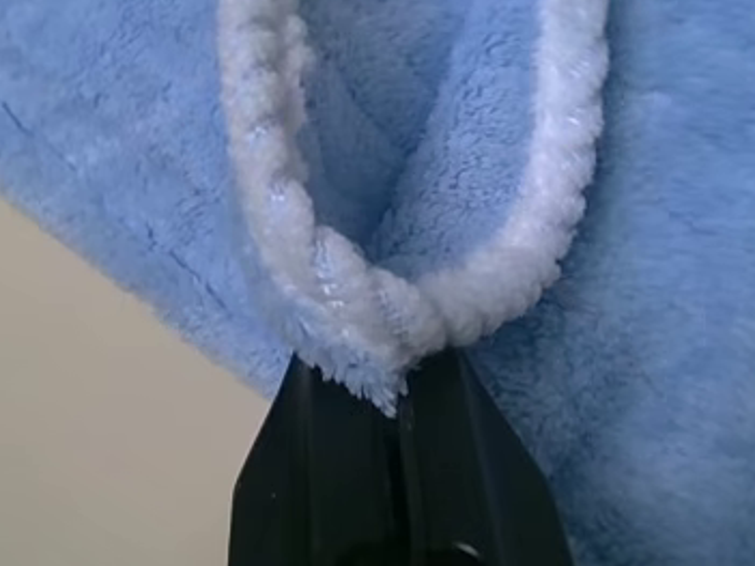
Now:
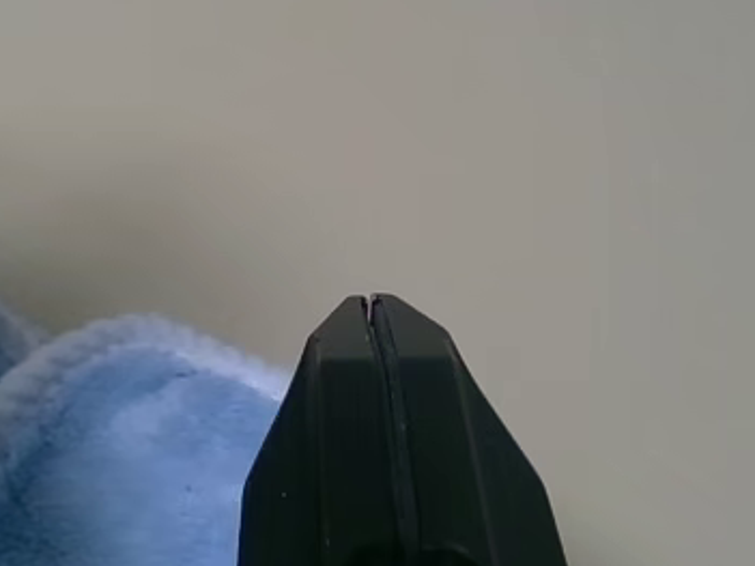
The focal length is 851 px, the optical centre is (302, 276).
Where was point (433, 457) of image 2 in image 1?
on the gripper
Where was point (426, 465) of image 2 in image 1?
on the gripper
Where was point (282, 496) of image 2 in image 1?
on the gripper
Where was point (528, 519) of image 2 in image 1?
on the gripper
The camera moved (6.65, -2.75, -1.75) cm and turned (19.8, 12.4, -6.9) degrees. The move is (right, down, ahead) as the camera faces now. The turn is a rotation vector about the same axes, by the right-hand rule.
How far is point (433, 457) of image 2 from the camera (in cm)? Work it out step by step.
Match in image 1: it moves with the camera, so can't triangulate
Depth by eye ≈ 9.0 cm
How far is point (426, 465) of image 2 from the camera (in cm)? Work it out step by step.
Match in image 1: it moves with the camera, so can't triangulate
Depth by eye ≈ 8.9 cm
